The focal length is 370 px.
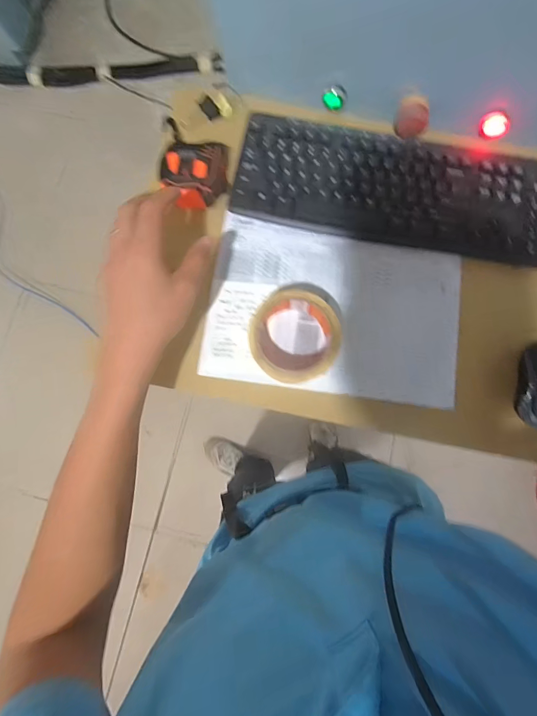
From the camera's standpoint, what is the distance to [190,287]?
1.097ft

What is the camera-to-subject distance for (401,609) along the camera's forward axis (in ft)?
0.767

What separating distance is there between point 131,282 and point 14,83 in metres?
2.162

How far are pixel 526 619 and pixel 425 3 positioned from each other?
19.44 inches

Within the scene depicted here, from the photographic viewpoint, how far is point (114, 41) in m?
1.757

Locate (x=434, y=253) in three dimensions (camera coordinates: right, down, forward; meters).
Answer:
(0.202, -0.129, 0.430)

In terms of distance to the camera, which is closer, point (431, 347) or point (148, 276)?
point (148, 276)

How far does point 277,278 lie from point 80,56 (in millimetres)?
2088

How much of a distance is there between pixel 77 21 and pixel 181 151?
2175 millimetres

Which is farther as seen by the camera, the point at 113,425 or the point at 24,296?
the point at 24,296

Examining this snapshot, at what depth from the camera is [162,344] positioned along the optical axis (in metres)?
0.341

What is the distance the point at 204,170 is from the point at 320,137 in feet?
0.497

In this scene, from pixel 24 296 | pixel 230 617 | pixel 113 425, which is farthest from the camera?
pixel 24 296

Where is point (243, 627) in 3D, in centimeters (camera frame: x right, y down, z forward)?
(-1.7, 18.7, 28.1)

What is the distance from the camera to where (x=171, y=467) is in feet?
5.057

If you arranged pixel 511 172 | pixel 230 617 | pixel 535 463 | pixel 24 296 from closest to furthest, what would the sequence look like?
pixel 230 617 < pixel 511 172 < pixel 535 463 < pixel 24 296

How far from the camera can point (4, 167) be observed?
1650 mm

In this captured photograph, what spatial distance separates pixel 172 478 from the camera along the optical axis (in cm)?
153.6

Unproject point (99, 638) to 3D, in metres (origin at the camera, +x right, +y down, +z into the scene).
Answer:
(-0.147, 0.244, 0.358)

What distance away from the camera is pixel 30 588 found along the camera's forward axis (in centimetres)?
32.3

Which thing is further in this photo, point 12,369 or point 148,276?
point 12,369

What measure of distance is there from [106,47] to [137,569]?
7.797ft

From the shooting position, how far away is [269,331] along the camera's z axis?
17.14 inches
